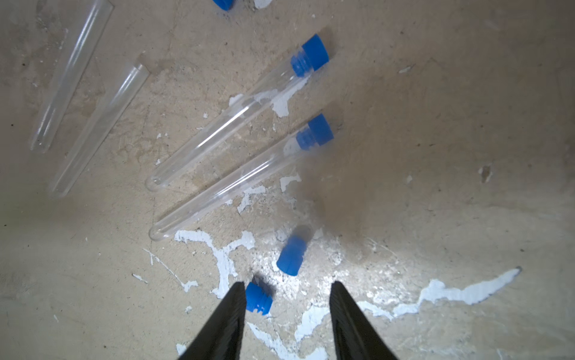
Is the blue stopper at (258,301) leftward or rightward of the gripper? Tell me briefly.
Left, no doubt.
Does the tube at (310,58) lie on the left-hand or right-hand side of the gripper? Tell me briefly.
The tube at (310,58)? right.
Vertical misalignment, gripper frame, to the blue stopper at (258,301): how much and which way, in inches? Tell me briefly.
The blue stopper at (258,301) is 1.9 inches down.
depth from camera for the blue stopper at (258,301)
In inches, please. Tell me briefly.
I'd estimate 5.6 inches.
